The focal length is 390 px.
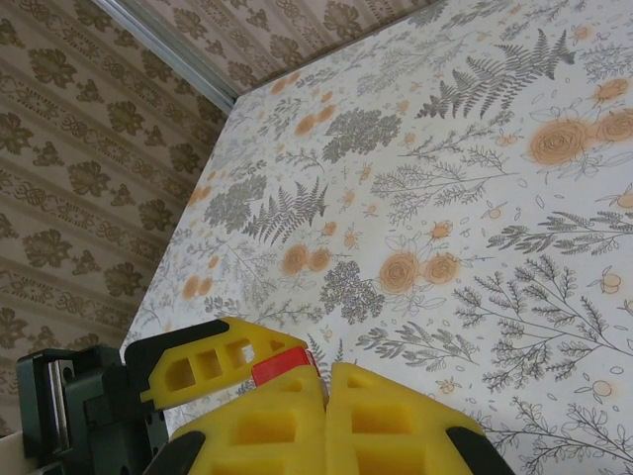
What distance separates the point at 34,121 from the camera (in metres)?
0.64

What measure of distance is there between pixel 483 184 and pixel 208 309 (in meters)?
0.39

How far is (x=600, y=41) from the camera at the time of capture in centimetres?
33.7

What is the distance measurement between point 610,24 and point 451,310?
291mm

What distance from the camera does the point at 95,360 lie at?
0.513 feet

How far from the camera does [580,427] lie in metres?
0.23

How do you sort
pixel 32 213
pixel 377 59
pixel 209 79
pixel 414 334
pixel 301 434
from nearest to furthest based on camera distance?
pixel 301 434 < pixel 414 334 < pixel 377 59 < pixel 32 213 < pixel 209 79

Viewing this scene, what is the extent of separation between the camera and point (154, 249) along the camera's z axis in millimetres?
781

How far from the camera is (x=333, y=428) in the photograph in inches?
2.48

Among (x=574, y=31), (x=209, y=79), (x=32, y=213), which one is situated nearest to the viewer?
(x=574, y=31)

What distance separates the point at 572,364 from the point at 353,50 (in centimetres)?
53.7

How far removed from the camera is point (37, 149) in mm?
641

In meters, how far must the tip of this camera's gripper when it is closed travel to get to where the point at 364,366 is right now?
0.26

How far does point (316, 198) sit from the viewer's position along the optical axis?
0.49 meters

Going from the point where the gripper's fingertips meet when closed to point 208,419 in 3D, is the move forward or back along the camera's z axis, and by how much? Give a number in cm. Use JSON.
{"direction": "back", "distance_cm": 2.6}

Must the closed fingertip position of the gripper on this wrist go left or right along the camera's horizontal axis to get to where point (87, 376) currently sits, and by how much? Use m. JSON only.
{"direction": "left", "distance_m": 0.084}

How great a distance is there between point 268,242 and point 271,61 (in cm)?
44.6

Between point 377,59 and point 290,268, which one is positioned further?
point 377,59

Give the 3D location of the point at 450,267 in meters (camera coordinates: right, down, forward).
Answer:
(0.112, 0.026, 0.330)

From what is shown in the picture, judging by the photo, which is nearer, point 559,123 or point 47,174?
point 559,123

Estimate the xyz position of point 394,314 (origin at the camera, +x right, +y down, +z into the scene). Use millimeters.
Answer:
(67, 68, 344)

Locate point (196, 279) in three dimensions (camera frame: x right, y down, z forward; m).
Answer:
(-0.189, 0.065, 0.593)

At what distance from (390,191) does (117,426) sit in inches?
13.24

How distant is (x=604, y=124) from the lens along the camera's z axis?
30.1cm

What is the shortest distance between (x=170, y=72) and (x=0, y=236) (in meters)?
0.45

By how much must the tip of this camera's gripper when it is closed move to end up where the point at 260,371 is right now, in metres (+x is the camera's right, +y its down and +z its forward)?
(-0.022, 0.012, 0.044)

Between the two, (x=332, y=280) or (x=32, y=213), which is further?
(x=32, y=213)
